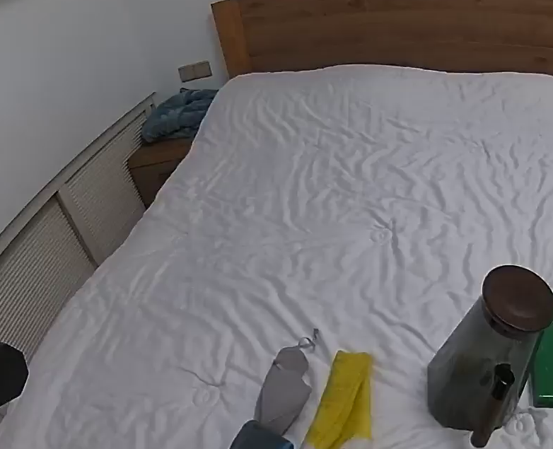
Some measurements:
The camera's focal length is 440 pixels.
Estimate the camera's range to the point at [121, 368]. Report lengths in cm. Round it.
76

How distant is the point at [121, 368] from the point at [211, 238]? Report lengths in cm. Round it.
38

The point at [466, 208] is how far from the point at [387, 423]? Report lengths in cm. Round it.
54

